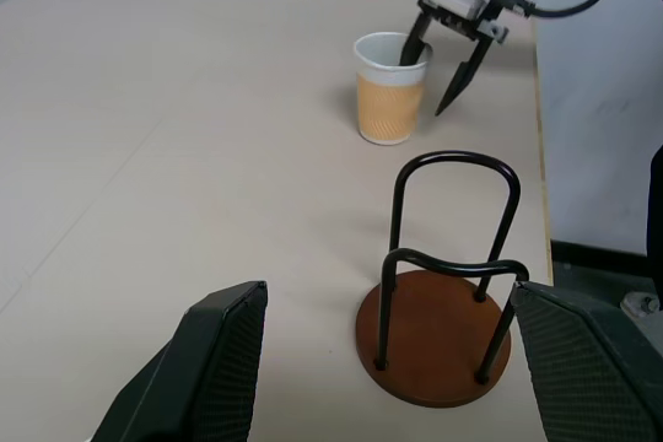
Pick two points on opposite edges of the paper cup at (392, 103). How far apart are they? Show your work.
True span ≈ 10.5 cm
Edge pixels: (392, 32), (392, 144)
Span in pixels = 144 − 32 = 112 px
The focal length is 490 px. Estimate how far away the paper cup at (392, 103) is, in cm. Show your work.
Depth = focal length × true span ÷ span in pixels = 490 × 10.5 ÷ 112 = 45.9 cm
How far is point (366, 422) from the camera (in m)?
0.30
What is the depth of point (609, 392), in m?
0.07
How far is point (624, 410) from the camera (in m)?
0.07
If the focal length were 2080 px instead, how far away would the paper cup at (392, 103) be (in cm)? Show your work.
Depth = focal length × true span ÷ span in pixels = 2080 × 10.5 ÷ 112 = 195.0 cm
